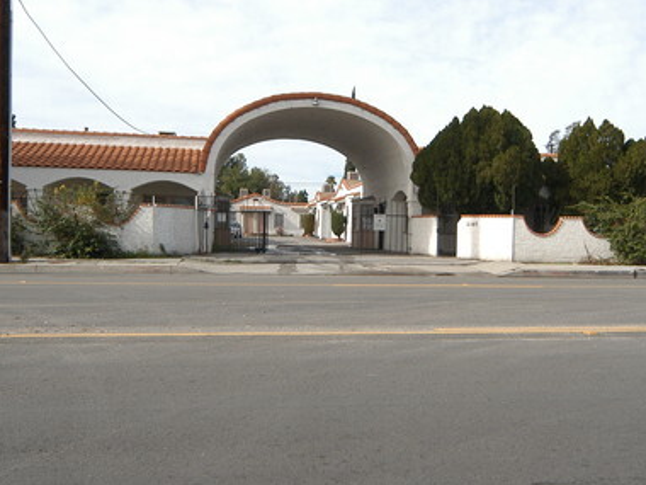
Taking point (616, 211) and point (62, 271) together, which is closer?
point (62, 271)

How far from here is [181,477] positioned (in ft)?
13.2

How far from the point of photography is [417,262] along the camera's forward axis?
72.4ft

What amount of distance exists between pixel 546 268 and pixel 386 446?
1640 centimetres

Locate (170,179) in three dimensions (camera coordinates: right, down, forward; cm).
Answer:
(-554, -232, 2531)

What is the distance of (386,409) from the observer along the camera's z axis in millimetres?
5218

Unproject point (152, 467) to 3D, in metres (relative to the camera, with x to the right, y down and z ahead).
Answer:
(-1.00, 1.32, 4.16)

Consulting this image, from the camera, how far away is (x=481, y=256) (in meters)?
23.6

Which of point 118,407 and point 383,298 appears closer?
point 118,407

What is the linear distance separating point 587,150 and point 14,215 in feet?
64.0

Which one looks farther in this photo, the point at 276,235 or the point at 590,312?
the point at 276,235

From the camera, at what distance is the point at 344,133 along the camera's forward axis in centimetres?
3001

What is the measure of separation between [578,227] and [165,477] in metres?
20.5

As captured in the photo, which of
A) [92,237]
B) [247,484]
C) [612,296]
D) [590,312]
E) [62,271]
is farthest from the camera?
[92,237]

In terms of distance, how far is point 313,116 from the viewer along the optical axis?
27.6 metres

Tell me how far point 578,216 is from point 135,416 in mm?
21621

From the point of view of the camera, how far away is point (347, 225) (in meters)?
45.9

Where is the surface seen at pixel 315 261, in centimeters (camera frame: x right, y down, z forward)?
(-23, 61, 2280)

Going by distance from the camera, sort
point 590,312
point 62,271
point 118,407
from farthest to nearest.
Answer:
point 62,271 > point 590,312 > point 118,407

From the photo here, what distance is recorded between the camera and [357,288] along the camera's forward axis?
1352 centimetres

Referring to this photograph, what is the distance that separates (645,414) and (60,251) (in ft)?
61.9

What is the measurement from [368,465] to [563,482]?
1146mm

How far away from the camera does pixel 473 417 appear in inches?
199
